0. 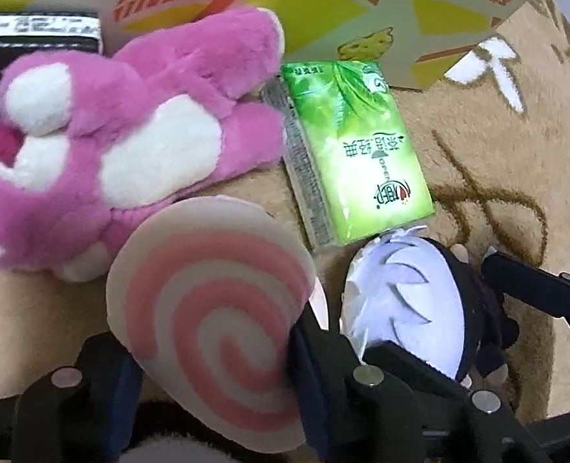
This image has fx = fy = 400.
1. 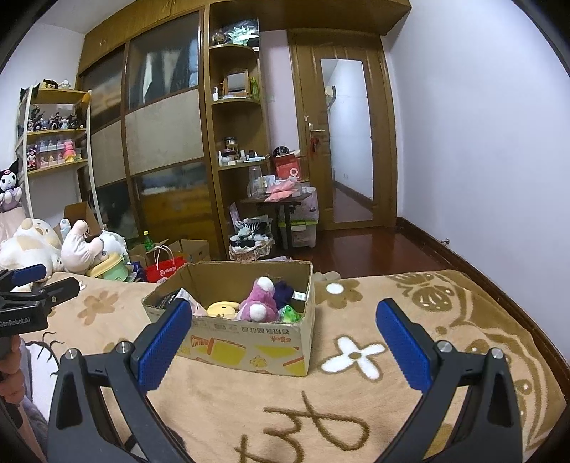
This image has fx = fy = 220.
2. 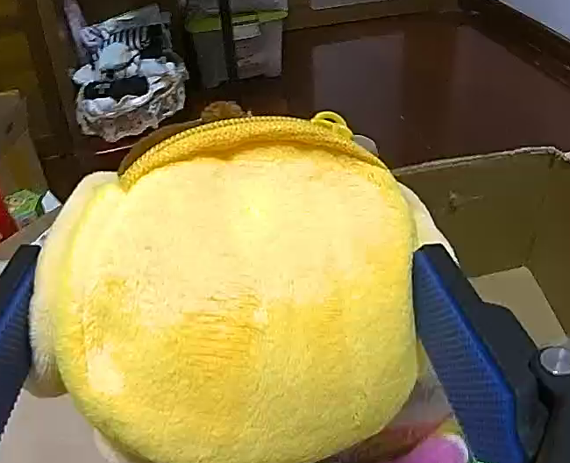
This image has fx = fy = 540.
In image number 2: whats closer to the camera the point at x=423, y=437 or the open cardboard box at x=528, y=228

point at x=423, y=437

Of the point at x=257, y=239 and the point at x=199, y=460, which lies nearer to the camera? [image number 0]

point at x=257, y=239

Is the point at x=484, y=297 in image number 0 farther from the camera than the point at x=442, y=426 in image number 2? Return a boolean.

false

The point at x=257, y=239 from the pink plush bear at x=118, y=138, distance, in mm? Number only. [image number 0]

48

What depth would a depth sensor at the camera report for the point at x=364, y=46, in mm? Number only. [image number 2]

1862

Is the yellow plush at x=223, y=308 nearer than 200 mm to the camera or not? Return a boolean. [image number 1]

false

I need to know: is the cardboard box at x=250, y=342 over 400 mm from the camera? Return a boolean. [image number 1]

false

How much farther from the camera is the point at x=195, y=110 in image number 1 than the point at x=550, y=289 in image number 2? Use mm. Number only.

794

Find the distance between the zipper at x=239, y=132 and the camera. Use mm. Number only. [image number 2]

104

